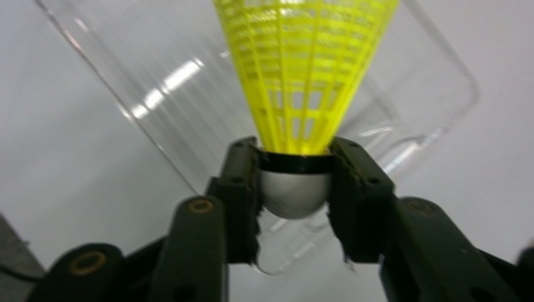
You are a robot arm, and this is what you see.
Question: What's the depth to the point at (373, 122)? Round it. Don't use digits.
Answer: Twenty-three centimetres.

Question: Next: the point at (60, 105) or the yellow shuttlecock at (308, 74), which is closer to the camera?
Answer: The yellow shuttlecock at (308, 74).

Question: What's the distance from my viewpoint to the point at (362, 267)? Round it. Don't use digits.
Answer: Twenty-two centimetres.

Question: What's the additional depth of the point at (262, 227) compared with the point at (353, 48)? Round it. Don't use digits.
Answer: Thirteen centimetres.

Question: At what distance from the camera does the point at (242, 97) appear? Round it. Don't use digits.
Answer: Twenty-two centimetres.

